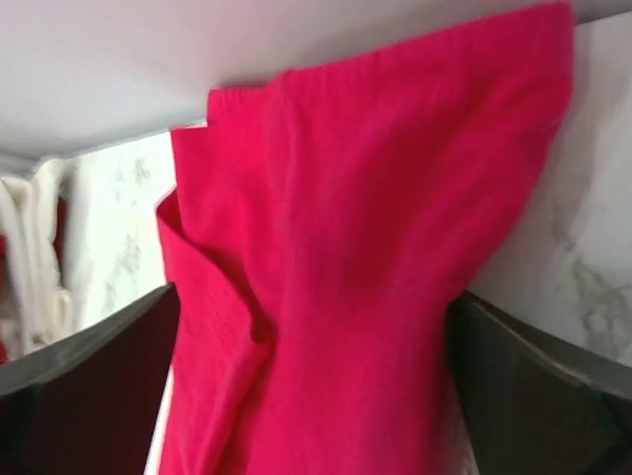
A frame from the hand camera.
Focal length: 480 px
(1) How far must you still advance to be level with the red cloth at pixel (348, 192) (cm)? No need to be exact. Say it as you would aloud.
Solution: three centimetres
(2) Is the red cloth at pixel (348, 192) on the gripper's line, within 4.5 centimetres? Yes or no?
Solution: yes
